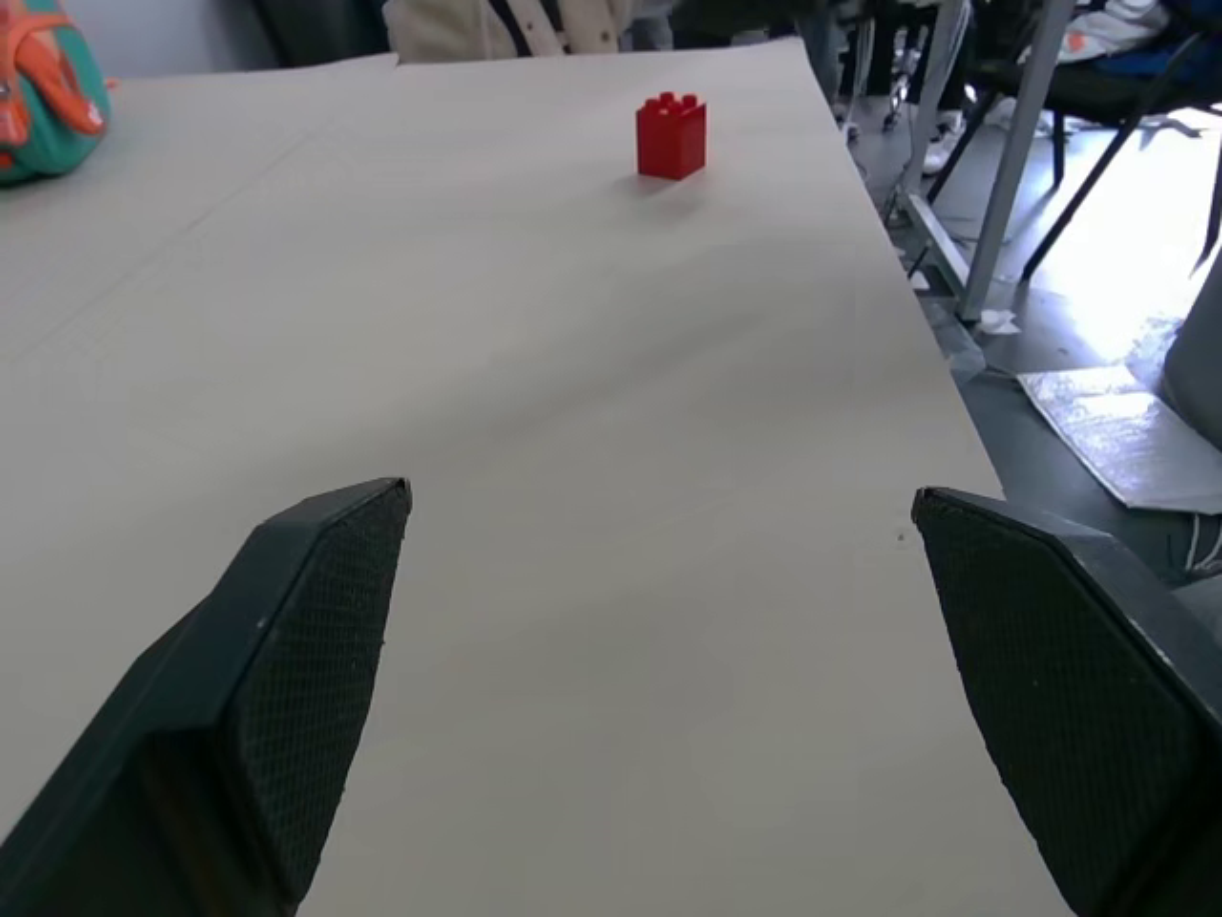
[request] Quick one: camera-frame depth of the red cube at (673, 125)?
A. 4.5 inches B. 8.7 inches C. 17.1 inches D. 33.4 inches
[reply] C
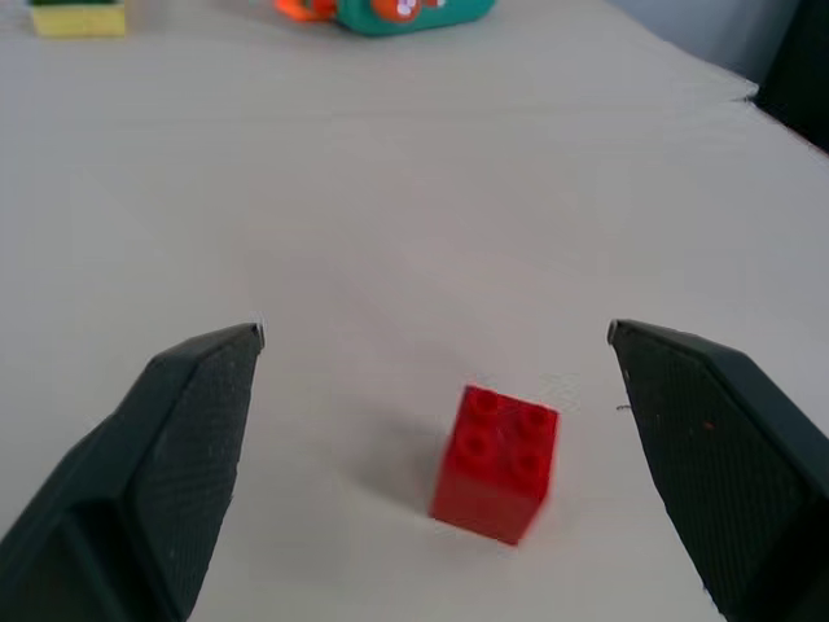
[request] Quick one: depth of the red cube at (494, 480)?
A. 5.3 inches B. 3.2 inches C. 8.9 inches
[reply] A
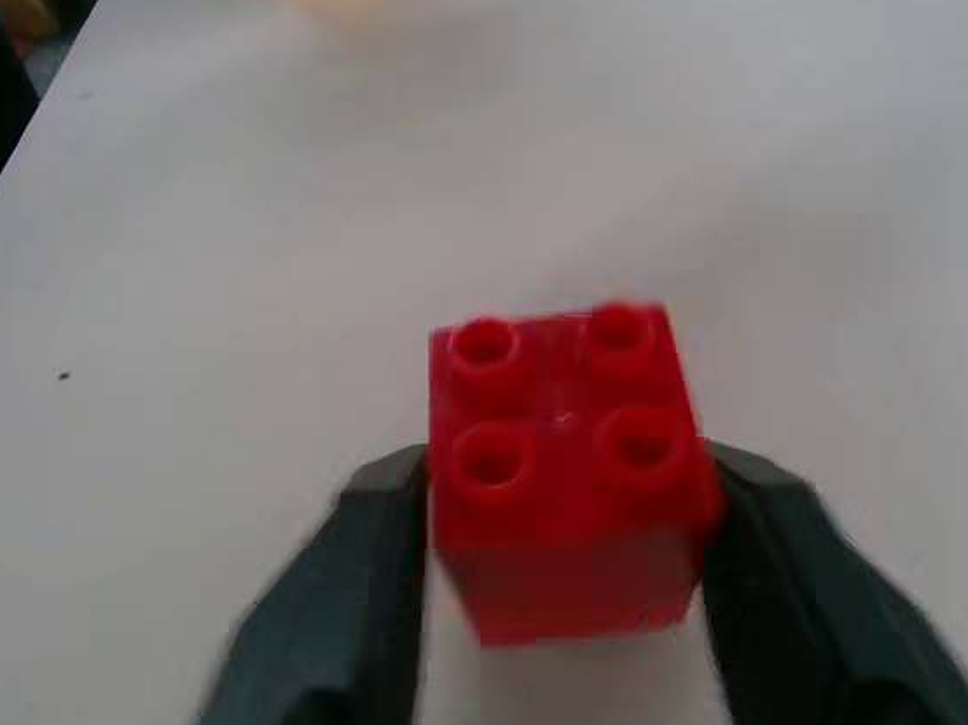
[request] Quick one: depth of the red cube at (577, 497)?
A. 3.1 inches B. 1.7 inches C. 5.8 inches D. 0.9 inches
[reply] A
